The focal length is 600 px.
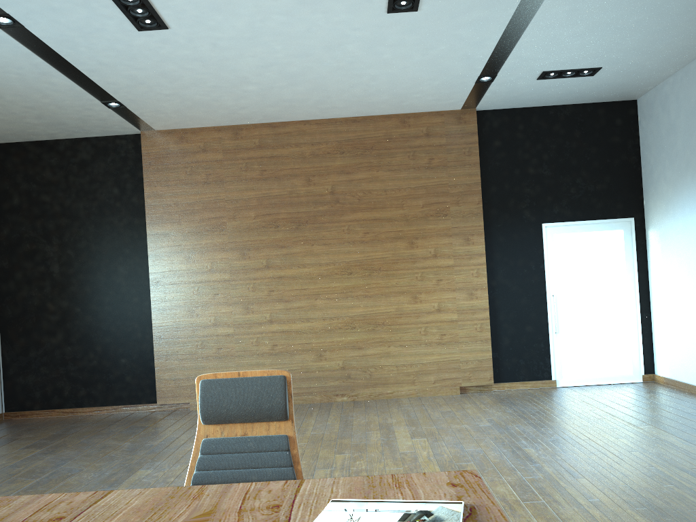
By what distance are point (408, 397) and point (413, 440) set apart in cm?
223

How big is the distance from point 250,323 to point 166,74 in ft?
10.7

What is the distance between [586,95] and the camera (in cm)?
761

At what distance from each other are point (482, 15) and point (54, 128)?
545cm

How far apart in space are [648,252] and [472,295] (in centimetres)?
238

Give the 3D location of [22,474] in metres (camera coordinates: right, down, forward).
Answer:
(-2.86, 1.63, 5.28)

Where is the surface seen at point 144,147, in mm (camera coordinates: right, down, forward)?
(-2690, -1863, 7955)

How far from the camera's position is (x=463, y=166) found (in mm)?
7870

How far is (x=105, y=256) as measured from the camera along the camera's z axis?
26.4ft

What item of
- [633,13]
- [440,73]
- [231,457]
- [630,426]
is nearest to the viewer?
[231,457]

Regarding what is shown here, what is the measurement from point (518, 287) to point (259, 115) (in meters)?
4.03

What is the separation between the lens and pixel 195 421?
283 inches

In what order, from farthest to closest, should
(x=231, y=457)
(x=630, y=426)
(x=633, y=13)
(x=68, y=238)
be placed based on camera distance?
(x=68, y=238)
(x=630, y=426)
(x=633, y=13)
(x=231, y=457)

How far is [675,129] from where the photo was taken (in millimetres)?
7040

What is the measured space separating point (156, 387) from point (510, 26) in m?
5.97

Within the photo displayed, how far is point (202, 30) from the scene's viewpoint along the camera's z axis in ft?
16.8

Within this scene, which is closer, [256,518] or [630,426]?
[256,518]

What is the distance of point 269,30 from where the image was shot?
5.19 meters

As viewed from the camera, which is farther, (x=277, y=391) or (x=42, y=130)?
(x=42, y=130)

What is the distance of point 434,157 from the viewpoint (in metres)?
7.88

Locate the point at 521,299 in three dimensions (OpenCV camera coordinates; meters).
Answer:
(2.29, 0.14, 7.94)

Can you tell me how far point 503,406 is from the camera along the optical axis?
6.89 meters

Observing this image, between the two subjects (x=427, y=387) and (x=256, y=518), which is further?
(x=427, y=387)
